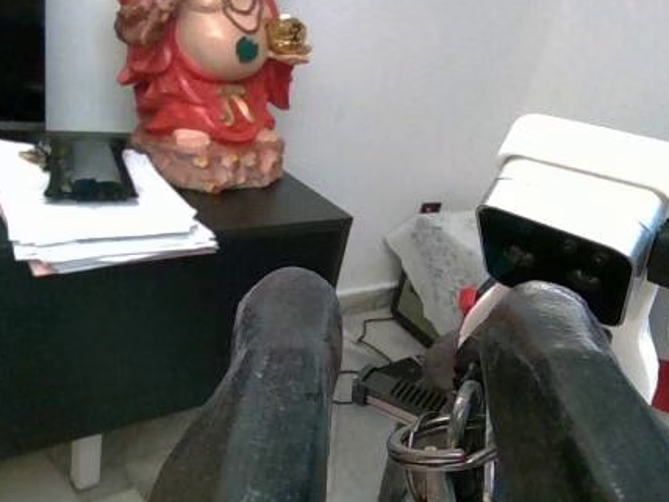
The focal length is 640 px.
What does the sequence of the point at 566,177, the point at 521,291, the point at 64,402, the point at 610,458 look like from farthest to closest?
1. the point at 64,402
2. the point at 566,177
3. the point at 521,291
4. the point at 610,458

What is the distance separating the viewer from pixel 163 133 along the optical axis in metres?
0.964

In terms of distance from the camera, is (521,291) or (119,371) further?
(119,371)

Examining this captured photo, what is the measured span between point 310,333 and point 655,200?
0.109 m

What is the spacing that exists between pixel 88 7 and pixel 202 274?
1.528 feet

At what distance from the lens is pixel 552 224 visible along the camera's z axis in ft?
0.506

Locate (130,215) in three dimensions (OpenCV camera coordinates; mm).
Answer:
(-260, -44, 823)

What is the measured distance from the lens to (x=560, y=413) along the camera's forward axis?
2.59 inches

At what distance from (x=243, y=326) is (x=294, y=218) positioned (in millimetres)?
851

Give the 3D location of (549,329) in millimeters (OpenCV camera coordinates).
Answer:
(29, 11, 82)

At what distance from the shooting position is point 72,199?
806mm

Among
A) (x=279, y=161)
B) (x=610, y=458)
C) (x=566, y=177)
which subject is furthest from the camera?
(x=279, y=161)

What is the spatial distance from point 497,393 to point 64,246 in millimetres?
744

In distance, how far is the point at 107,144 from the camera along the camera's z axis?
0.925m

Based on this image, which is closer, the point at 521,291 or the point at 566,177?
the point at 521,291

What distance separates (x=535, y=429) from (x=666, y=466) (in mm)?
15

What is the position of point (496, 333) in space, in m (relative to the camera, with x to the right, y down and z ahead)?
(0.024, 0.012, 0.091)

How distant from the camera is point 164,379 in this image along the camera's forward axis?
894mm

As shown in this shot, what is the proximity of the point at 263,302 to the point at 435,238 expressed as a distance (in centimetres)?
159.7

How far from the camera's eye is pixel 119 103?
1.083 metres

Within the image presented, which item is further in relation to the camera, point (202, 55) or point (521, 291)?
point (202, 55)

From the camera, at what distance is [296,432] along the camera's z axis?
2.54 inches

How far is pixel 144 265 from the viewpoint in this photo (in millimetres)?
798
